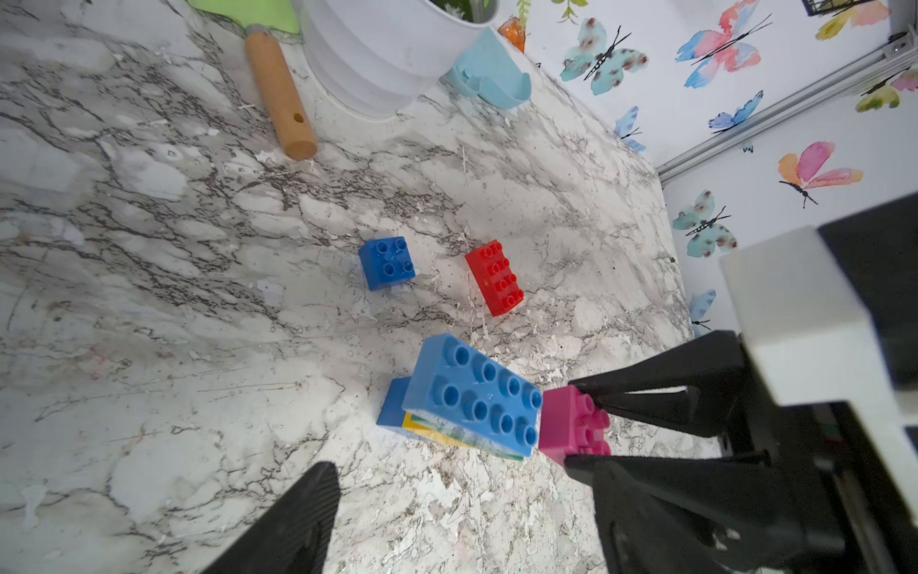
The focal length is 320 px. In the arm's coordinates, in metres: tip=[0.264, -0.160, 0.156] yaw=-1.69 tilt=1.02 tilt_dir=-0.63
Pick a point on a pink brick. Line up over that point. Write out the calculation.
Pink brick: at (574, 424)
Going straight down, the gripper lands at: (319, 448)
Error right in the picture ≈ 0.064 m
Error up in the picture ≈ 0.013 m
Picture right, in the arm's axes = (cos(yaw), sin(yaw)) = (cos(-1.69), sin(-1.69)) = (-0.119, -0.993)
Picture up, in the arm's axes = (-sin(yaw), cos(yaw)) = (0.993, -0.119)
Move = error right × picture right + error up × picture up = 0.064 × (-0.119, -0.993) + 0.013 × (0.993, -0.119) = (0.005, -0.065) m
Goal = tip + move = (0.264, -0.160) + (0.005, -0.065) = (0.269, -0.225) m
Distance to move = √(0.005² + (-0.065)²) = 0.065 m
Already lined up (within 0.02 m)? 0.065 ≥ 0.02, so no
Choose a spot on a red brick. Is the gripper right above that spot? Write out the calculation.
Red brick: at (494, 278)
Going straight down, the gripper lands at: (319, 448)
Error right in the picture ≈ 0.133 m
Error up in the picture ≈ 0.135 m
Picture right, in the arm's axes = (cos(yaw), sin(yaw)) = (cos(-1.69), sin(-1.69)) = (-0.119, -0.993)
Picture up, in the arm's axes = (-sin(yaw), cos(yaw)) = (0.993, -0.119)
Move = error right × picture right + error up × picture up = 0.133 × (-0.119, -0.993) + 0.135 × (0.993, -0.119) = (0.118, -0.148) m
Goal = tip + move = (0.264, -0.160) + (0.118, -0.148) = (0.382, -0.308) m
Distance to move = √(0.118² + (-0.148)²) = 0.189 m
Lined up (within 0.02 m)? 0.189 ≥ 0.02, so no
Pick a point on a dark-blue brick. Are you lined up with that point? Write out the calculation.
Dark-blue brick: at (387, 262)
Going straight down, the gripper lands at: (319, 448)
Error right in the picture ≈ 0.023 m
Error up in the picture ≈ 0.118 m
Picture right, in the arm's axes = (cos(yaw), sin(yaw)) = (cos(-1.69), sin(-1.69)) = (-0.119, -0.993)
Picture up, in the arm's axes = (-sin(yaw), cos(yaw)) = (0.993, -0.119)
Move = error right × picture right + error up × picture up = 0.023 × (-0.119, -0.993) + 0.118 × (0.993, -0.119) = (0.114, -0.037) m
Goal = tip + move = (0.264, -0.160) + (0.114, -0.037) = (0.378, -0.197) m
Distance to move = √(0.114² + (-0.037)²) = 0.120 m
Lined up (within 0.02 m)? 0.120 ≥ 0.02, so no
